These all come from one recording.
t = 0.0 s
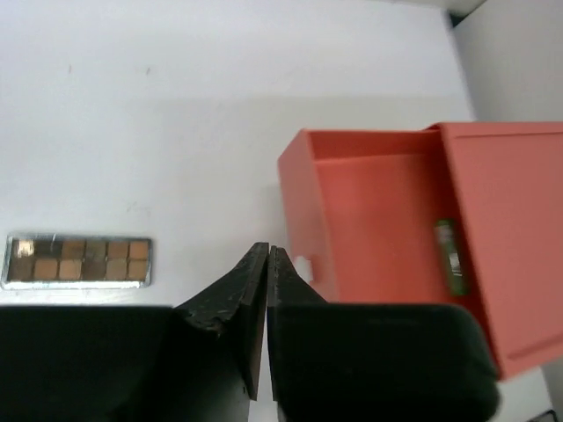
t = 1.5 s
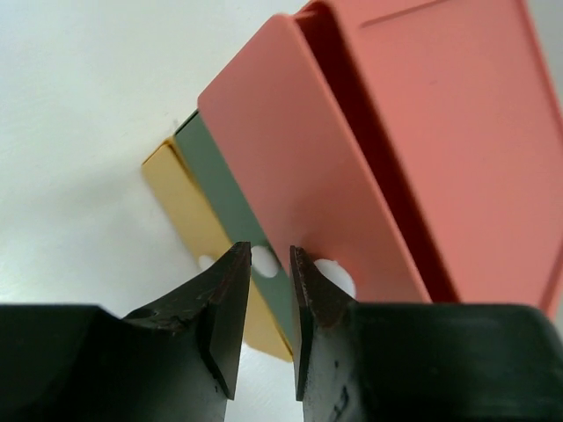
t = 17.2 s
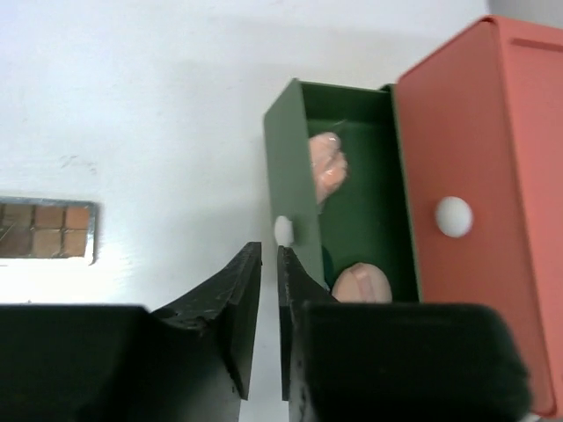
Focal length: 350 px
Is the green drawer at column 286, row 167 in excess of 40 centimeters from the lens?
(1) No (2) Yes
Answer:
1
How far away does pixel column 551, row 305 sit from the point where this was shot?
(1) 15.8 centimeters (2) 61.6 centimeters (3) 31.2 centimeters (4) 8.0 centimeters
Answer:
1
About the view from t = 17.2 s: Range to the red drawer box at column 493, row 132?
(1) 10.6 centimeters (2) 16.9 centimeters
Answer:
2
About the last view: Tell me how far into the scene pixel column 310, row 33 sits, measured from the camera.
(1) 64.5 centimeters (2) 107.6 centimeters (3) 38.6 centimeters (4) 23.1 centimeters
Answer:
3
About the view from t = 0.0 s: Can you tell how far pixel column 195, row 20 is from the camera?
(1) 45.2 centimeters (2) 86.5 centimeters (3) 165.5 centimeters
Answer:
1
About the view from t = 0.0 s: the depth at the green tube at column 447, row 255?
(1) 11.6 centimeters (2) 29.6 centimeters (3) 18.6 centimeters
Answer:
2
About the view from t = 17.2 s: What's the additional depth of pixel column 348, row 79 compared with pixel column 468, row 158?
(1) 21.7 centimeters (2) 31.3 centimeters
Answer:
1
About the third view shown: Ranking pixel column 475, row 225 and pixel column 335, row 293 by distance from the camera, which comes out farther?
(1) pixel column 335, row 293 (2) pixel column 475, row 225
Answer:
1
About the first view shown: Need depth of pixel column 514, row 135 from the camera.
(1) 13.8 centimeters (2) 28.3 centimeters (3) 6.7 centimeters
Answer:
2
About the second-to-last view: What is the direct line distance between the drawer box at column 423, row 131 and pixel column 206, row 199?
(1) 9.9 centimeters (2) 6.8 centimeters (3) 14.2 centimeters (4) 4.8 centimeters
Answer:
3
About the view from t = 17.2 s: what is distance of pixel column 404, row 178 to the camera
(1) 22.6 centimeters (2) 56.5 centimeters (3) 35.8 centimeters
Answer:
1
